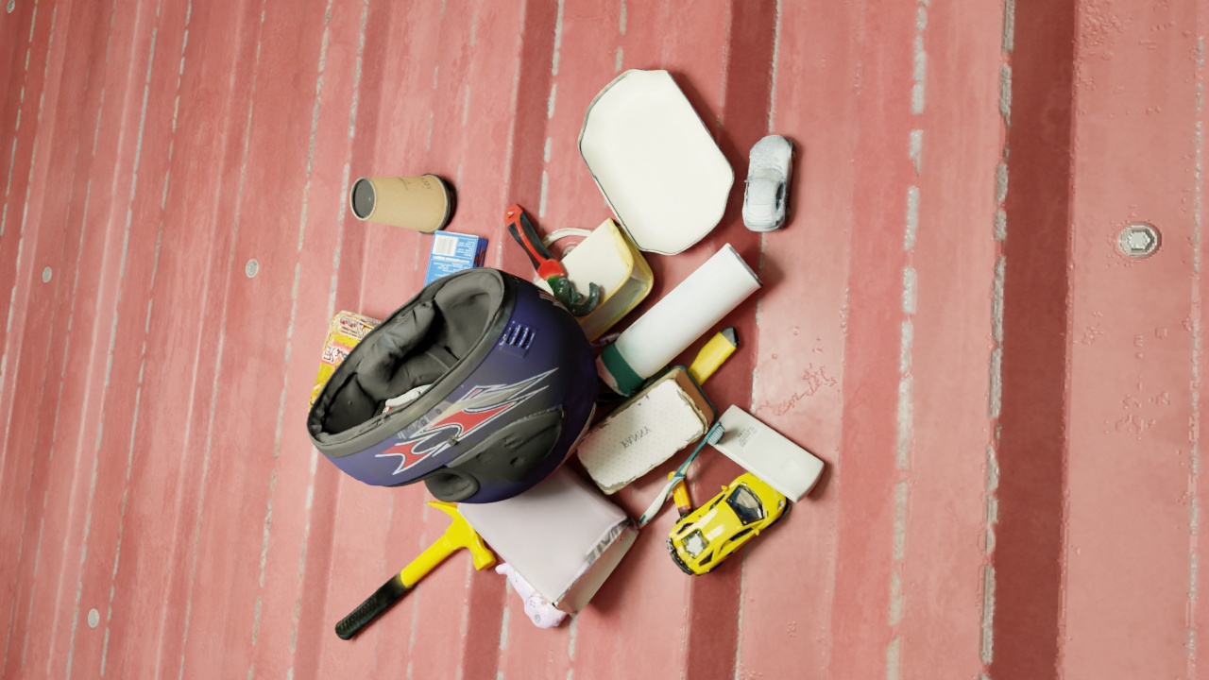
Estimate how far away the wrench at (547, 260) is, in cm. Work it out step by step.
Edge pixels: (504, 215), (596, 308)
Real span across the line of sight: about 17.6 cm
Span in pixels = sqrt((596 - 504)^2 + (308 - 215)^2) = 131 px
Focal length: about 870 px
Distance = focal length * real span / span in pixels = 870 * 17.6 / 131 = 116.9 cm
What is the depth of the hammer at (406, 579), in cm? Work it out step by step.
Edge pixels: (335, 632), (492, 552)
Real span across the line of sight: about 25.6 cm
Span in pixels = sqrt((492 - 335)^2 + (632 - 552)^2) = 176 px
Distance = focal length * real span / span in pixels = 870 * 25.6 / 176 = 126.5 cm
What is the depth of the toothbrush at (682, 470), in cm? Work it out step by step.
Edge pixels: (722, 425), (638, 526)
Real span across the line of sight: about 15.9 cm
Span in pixels = sqrt((722 - 638)^2 + (526 - 425)^2) = 131 px
Distance = focal length * real span / span in pixels = 870 * 15.9 / 131 = 105.6 cm
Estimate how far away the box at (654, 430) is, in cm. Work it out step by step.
Edge pixels: (587, 473), (702, 390)
Real span across the line of sight: about 17.3 cm
Span in pixels = sqrt((702 - 587)^2 + (473 - 390)^2) = 142 px
Distance = focal length * real span / span in pixels = 870 * 17.3 / 142 = 106.0 cm
